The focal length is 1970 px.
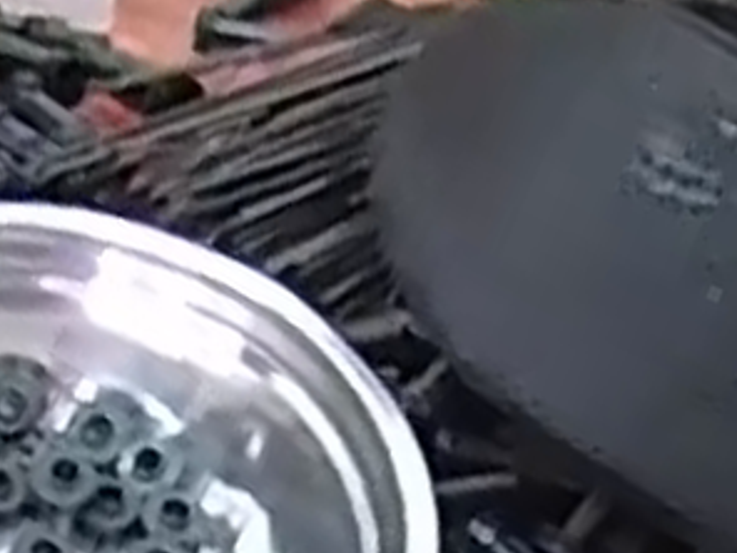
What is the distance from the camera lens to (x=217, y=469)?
0.579 m

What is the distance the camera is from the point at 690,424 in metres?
0.558

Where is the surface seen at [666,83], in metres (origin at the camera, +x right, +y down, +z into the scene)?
(0.081, -0.053, 0.562)

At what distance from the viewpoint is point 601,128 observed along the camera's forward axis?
22.18 inches

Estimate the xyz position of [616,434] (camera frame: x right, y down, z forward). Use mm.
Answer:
(69, 44, 561)

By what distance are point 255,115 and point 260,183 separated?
5.5 cm

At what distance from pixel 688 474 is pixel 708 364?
31 millimetres

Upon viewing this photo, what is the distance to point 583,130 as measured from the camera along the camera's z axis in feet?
1.850

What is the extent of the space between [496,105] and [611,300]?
64 millimetres

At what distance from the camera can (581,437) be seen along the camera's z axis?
0.561 meters

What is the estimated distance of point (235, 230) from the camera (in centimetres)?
71.0

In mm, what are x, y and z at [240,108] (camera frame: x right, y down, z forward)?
(-51, -67, 787)

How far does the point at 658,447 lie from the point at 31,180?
0.270 meters

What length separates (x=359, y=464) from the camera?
0.519m

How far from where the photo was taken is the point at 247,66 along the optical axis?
0.825m

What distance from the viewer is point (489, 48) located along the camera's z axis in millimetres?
573
